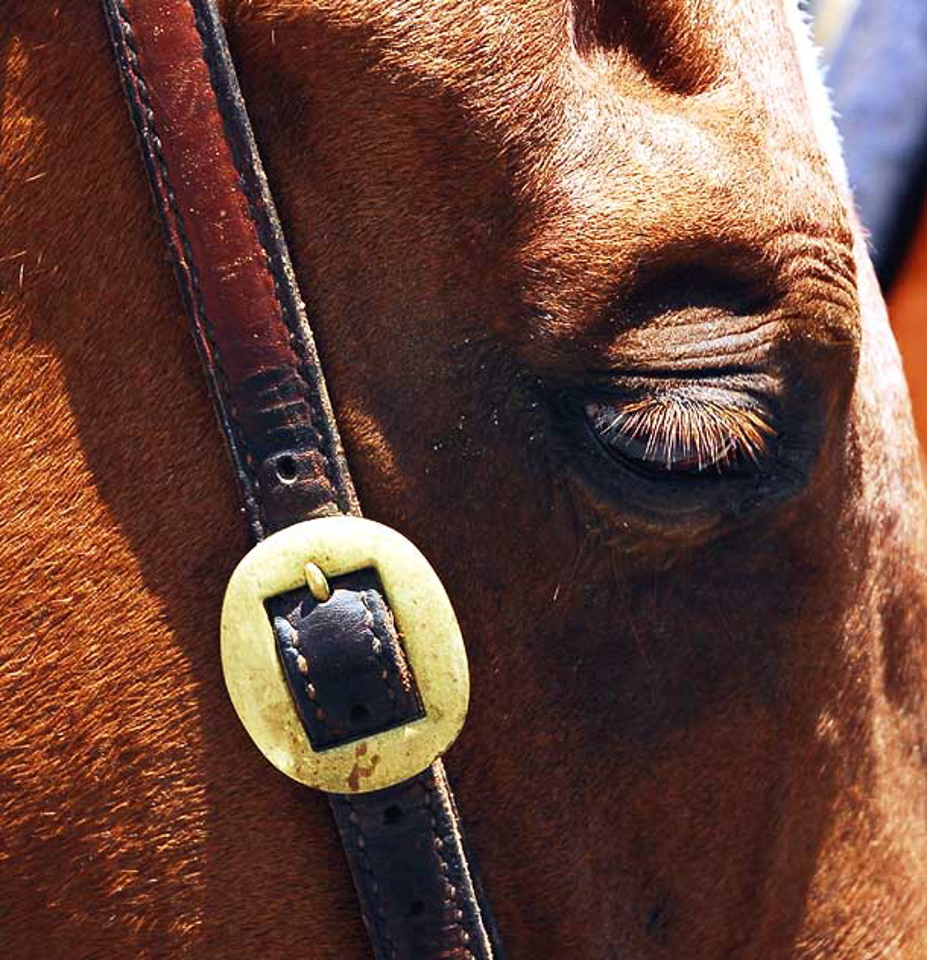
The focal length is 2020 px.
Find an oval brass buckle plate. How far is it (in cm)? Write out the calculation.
Location: (414, 629)
Edge pixels: (292, 526), (398, 781)
Size in pixels = √((398 - 292)² + (781 - 526)²) = 276 px
Actual size ≈ 5.6 cm
Distance from the camera = focal length × actual size / size in pixels = 2020 × 5.6 / 276 = 41.0 cm
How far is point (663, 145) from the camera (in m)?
0.421
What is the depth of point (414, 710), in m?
0.412
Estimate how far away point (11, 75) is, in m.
0.406
